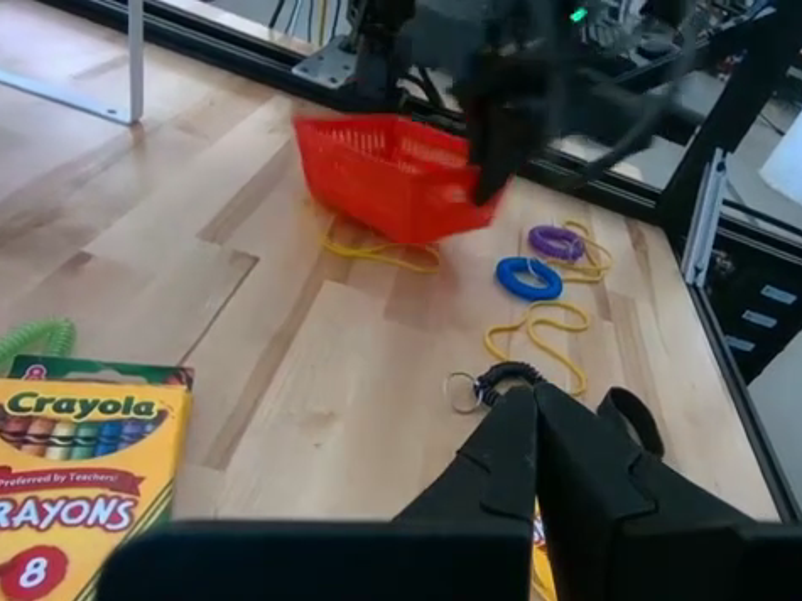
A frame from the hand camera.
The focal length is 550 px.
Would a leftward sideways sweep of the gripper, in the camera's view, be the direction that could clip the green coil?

Yes

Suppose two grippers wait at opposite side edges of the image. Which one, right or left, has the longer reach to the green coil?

Right

